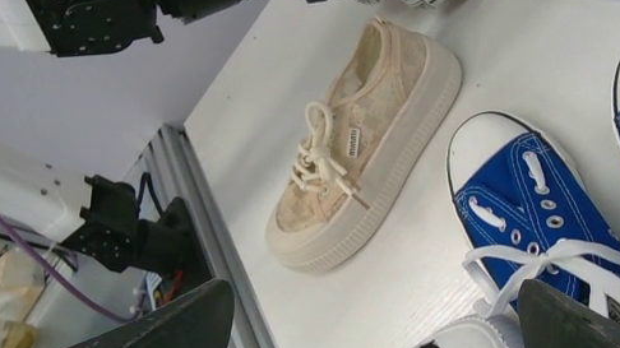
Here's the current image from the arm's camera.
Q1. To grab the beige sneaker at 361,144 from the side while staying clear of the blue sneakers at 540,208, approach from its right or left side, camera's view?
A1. left

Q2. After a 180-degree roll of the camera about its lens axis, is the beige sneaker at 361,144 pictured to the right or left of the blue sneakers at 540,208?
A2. right

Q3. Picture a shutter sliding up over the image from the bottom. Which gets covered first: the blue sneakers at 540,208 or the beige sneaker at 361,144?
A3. the blue sneakers

